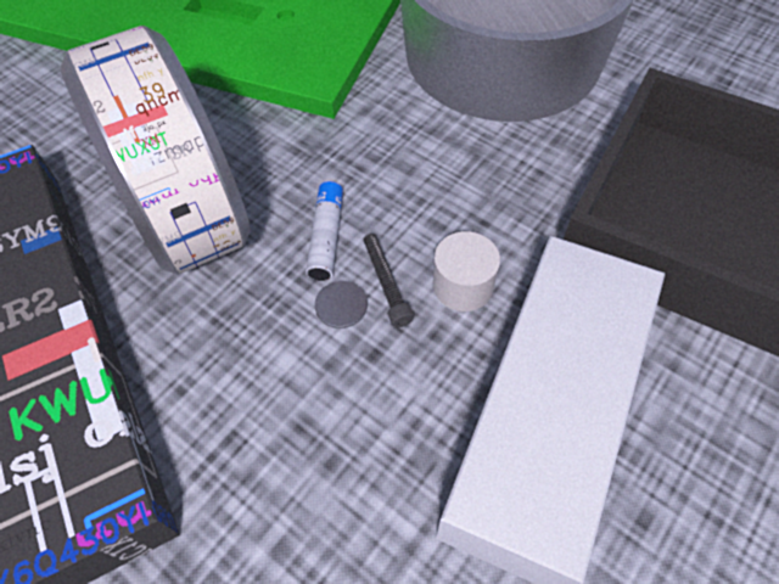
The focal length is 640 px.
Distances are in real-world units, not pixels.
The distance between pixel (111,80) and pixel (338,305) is 4.3 in.
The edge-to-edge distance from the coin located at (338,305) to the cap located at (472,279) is 1.0 in.
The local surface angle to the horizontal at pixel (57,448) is 0 deg.
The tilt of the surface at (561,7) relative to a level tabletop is 1 deg.
